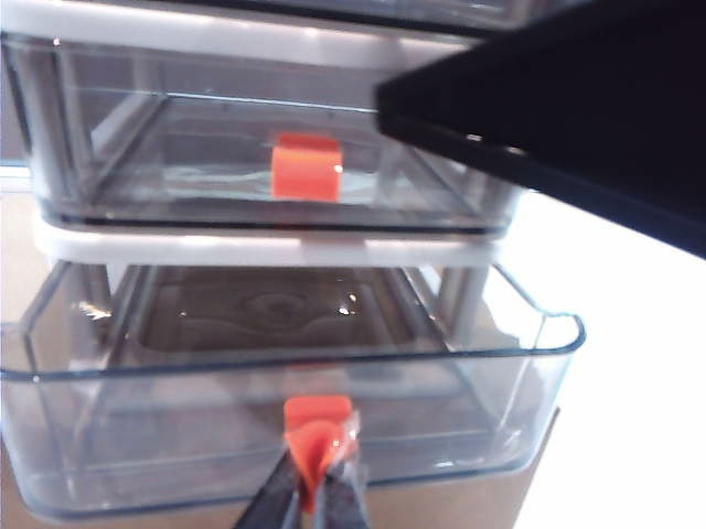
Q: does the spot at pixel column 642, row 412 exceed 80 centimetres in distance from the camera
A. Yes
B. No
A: B.
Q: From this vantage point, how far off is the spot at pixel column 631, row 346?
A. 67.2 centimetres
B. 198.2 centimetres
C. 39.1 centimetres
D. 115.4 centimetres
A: C.
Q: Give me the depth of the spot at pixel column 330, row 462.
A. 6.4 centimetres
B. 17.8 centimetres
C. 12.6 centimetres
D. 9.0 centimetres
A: D.
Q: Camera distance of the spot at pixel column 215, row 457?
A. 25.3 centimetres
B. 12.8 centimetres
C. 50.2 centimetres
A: B.
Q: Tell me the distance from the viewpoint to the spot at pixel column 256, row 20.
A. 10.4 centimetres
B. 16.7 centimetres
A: A.
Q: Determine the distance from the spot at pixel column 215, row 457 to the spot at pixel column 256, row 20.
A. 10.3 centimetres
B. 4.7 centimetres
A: A.
